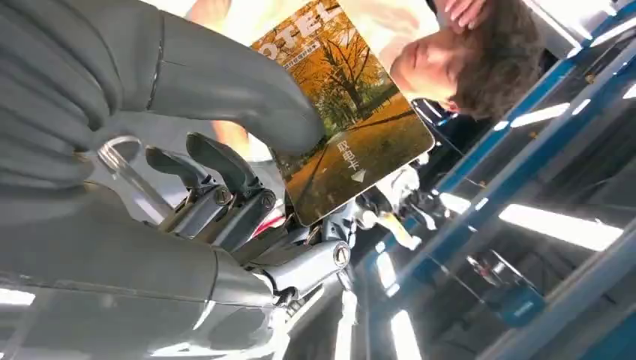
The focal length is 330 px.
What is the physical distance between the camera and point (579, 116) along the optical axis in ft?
12.235

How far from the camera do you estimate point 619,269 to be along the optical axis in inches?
72.19

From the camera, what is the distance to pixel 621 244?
182.7 centimetres

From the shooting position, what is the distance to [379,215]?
2043 millimetres

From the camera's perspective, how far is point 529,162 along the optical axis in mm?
3843

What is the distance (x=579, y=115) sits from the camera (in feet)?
12.235

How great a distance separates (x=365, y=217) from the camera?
1978 millimetres

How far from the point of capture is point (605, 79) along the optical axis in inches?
145.02
